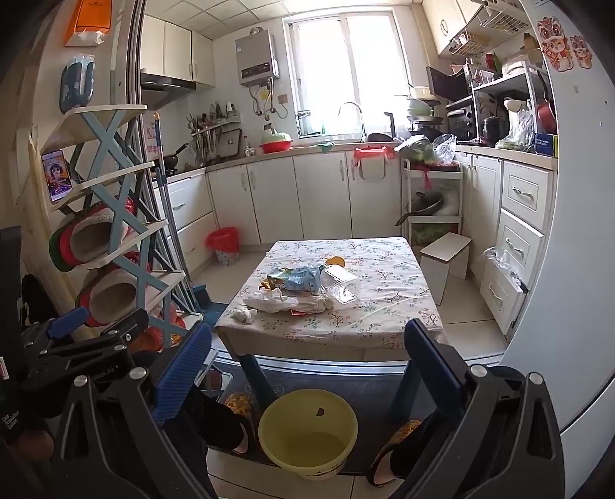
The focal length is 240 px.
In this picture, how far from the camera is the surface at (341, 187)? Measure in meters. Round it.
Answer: ~1.59 meters
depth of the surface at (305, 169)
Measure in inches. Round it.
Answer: ~62 inches
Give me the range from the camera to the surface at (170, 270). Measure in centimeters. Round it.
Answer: ~64 centimeters
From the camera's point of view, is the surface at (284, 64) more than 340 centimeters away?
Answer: no
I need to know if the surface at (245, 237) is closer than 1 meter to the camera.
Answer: no
